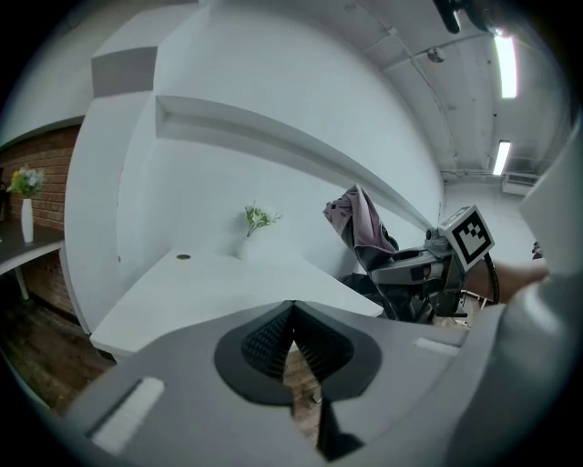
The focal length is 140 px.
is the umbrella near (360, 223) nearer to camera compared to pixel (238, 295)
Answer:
Yes
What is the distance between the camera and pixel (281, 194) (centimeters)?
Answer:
Roughly 80.2 cm
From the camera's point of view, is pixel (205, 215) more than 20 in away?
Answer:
Yes
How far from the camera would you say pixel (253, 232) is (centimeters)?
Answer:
Roughly 76.2 cm
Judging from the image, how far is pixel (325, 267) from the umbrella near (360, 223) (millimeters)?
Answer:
Roughly 937 mm
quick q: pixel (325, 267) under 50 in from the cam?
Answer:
Yes
